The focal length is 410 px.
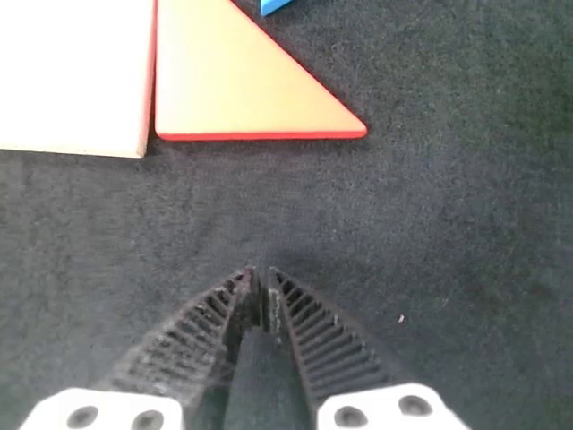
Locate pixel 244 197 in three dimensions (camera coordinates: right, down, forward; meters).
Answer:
(-0.013, -0.004, 0.149)

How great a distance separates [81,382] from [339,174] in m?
0.12

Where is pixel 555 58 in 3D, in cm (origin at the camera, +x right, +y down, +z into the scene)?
(10.2, -5.6, 15.1)

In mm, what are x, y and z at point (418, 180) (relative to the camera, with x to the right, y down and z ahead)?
(50, -10, 149)

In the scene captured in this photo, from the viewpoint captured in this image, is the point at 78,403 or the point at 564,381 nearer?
the point at 78,403

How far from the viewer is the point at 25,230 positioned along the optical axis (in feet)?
0.49

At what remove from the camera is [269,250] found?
0.487ft

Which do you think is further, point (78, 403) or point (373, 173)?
point (373, 173)

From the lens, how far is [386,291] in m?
0.15

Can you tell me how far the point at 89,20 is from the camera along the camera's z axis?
0.481ft

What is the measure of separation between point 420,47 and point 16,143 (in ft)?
0.49

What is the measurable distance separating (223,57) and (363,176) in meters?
0.07

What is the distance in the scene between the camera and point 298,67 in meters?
0.15

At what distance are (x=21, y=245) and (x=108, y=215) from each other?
0.108 ft

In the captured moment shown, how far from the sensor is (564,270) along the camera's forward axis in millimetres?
147

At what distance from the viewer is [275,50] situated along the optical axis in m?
0.15

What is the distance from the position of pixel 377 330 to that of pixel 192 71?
115 millimetres

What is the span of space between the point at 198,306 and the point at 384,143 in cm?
9.0

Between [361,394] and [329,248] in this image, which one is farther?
[329,248]

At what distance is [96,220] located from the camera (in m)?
0.15

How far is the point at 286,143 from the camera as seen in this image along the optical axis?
150 mm
